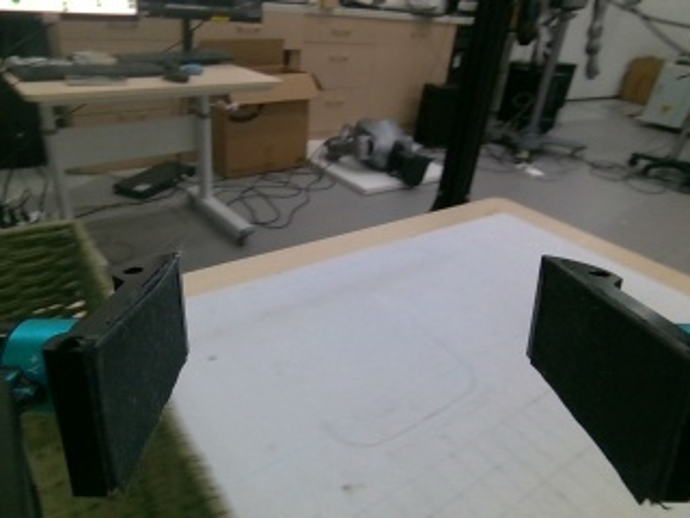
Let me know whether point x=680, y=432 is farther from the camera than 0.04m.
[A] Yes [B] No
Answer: A
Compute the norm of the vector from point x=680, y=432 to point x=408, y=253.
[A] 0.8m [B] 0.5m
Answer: B
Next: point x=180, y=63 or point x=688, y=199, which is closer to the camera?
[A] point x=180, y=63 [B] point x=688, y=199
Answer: A
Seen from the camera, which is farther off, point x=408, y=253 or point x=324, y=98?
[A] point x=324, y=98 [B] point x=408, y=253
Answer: A
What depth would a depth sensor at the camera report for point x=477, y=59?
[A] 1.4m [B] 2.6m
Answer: A
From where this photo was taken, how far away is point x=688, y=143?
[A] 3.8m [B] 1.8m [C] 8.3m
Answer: A
